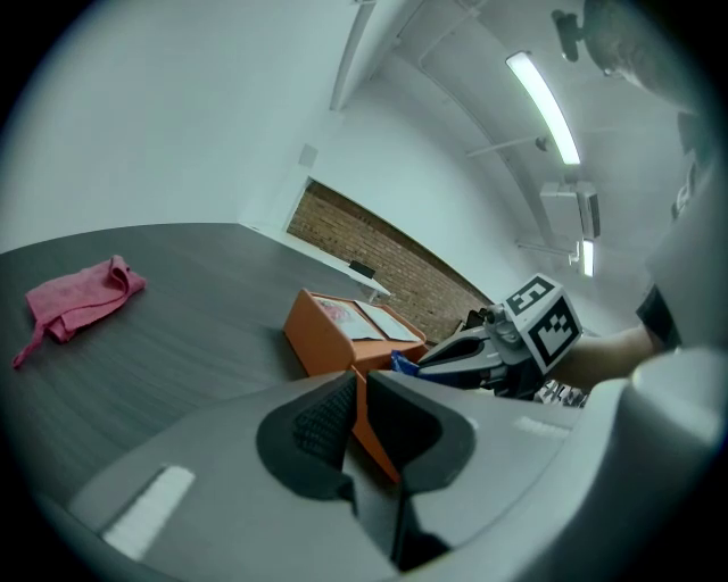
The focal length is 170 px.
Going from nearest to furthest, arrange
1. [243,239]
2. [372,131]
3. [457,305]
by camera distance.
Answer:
[243,239] → [372,131] → [457,305]

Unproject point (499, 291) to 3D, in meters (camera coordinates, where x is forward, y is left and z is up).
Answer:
(2.825, -2.771, -0.052)

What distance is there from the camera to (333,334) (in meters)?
0.186

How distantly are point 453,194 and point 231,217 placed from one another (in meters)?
2.431

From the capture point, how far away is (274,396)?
0.207 ft

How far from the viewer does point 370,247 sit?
2.055 m

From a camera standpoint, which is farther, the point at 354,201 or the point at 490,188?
the point at 490,188

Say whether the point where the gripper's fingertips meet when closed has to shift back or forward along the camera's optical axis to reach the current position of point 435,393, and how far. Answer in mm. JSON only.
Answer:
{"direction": "back", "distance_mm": 43}

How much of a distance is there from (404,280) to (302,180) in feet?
5.690

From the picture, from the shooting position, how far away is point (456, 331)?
298.3 cm

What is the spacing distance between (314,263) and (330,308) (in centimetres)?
73.1

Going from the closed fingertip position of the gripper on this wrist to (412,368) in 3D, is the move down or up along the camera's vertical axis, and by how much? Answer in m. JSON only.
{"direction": "down", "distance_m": 0.043}

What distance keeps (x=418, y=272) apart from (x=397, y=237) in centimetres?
59.7

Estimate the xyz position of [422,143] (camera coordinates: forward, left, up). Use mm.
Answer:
(1634, -768, 1747)

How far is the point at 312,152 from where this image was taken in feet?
4.288

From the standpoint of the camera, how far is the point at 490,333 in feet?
0.596

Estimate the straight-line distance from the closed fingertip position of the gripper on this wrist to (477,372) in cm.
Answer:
13.1

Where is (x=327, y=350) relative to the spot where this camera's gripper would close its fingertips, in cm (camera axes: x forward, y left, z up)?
(7.7, 4.4, -1.7)

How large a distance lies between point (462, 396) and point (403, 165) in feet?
7.319

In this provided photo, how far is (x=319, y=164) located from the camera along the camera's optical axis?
1496 mm

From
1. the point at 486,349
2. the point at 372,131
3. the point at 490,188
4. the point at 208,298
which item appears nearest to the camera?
the point at 486,349

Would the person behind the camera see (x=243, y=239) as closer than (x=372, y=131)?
Yes

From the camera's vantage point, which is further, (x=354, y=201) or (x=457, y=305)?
(x=457, y=305)

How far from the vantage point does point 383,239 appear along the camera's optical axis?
2065mm

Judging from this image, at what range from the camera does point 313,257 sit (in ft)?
3.489

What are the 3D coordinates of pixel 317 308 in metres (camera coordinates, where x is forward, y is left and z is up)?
(0.212, 0.051, -0.025)

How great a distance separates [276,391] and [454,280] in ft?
9.738
